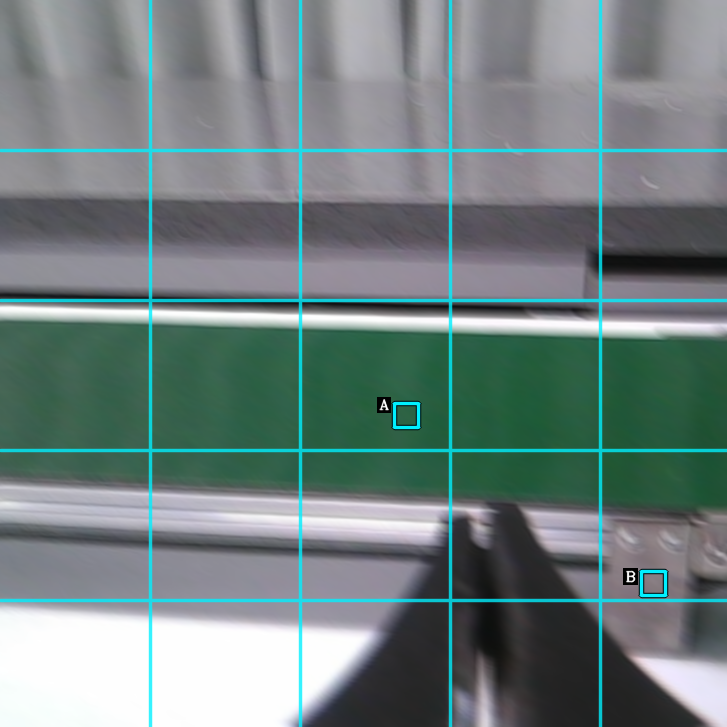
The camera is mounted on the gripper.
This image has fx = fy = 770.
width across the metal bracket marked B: 3 centimeters
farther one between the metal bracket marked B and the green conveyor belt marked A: the green conveyor belt
